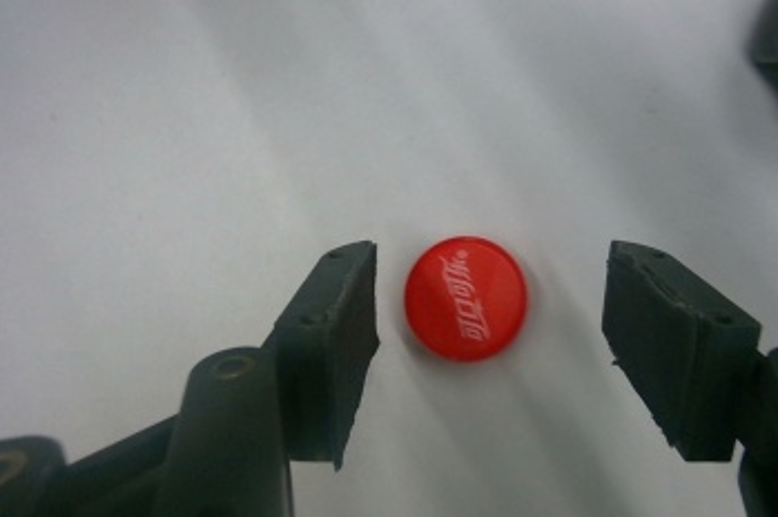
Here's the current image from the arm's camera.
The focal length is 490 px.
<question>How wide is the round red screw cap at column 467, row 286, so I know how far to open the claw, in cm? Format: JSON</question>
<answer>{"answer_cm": 3.1}</answer>
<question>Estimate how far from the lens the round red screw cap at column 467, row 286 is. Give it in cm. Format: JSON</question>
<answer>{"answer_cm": 12.1}</answer>
